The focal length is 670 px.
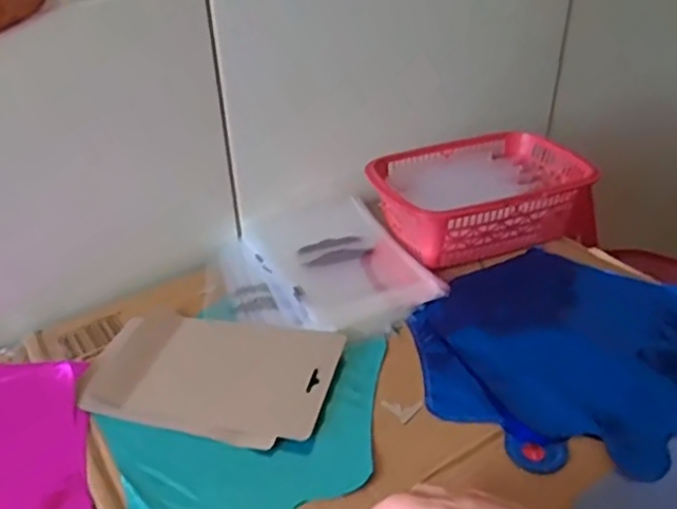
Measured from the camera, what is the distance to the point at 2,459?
0.500 m

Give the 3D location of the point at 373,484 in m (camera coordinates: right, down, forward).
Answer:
(0.024, 0.159, 0.467)

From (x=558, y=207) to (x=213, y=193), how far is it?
359 mm

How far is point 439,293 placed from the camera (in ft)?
2.077

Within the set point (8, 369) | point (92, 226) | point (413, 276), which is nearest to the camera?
point (8, 369)

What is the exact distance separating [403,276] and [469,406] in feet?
0.564

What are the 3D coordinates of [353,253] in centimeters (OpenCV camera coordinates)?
(1.6, -0.1, 70.1)

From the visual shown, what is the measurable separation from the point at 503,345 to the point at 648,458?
144 mm

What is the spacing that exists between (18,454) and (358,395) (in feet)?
0.851

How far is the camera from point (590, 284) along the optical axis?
654 mm

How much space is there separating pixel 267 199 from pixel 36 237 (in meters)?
0.282

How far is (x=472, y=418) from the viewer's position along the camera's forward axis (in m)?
0.511

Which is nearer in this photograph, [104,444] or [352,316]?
[104,444]

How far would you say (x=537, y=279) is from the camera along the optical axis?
66.1cm

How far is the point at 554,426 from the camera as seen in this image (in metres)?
0.502

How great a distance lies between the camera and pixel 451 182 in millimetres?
737

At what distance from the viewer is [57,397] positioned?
541 millimetres

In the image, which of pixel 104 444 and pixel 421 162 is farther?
pixel 421 162

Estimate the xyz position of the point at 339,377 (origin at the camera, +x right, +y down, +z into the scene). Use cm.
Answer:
(0.0, 10.1, 55.2)

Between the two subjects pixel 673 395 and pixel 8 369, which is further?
pixel 8 369

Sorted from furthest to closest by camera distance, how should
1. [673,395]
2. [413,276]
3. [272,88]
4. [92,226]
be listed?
[272,88] → [92,226] → [413,276] → [673,395]

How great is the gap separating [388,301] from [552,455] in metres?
0.211

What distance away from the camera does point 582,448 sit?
485 mm
